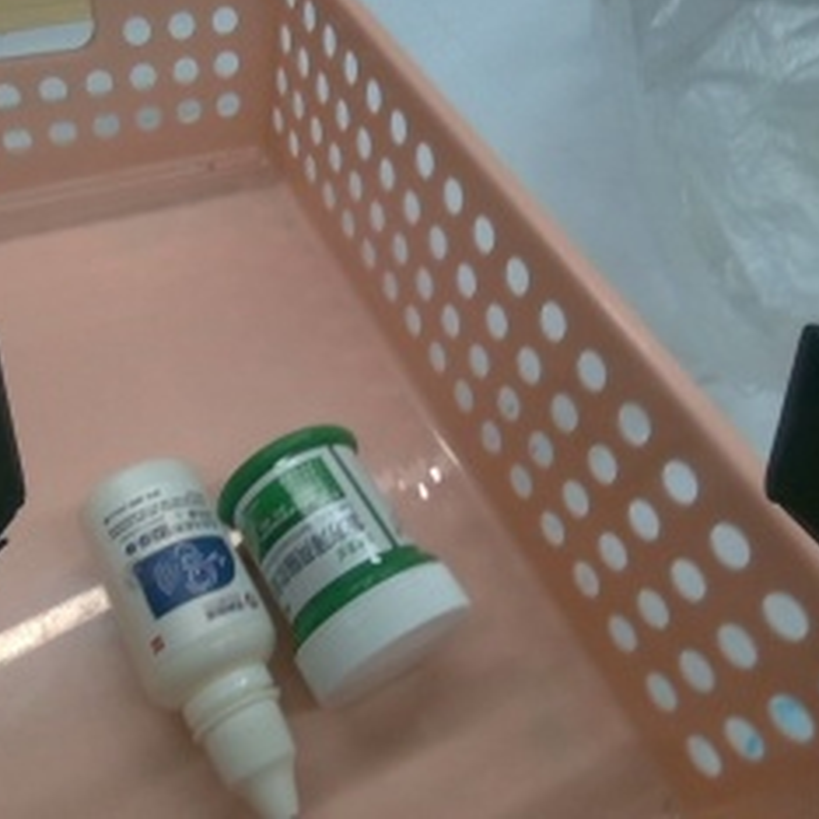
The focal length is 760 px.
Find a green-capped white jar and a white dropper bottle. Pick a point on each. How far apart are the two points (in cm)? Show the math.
Green-capped white jar: pixel (344, 558), depth ≈ 16.5 cm
White dropper bottle: pixel (187, 617), depth ≈ 16.0 cm
Offset in the image plane ≈ 3.5 cm
Depth offset = 16.5 − 16.0 = 0.5 cm
Distance = √(offset in the image plane² + depth offset²) = √(3.5² + 0.5²) = 3.5 cm
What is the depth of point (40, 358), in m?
0.23
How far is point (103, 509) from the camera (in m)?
0.17
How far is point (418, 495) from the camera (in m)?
0.22
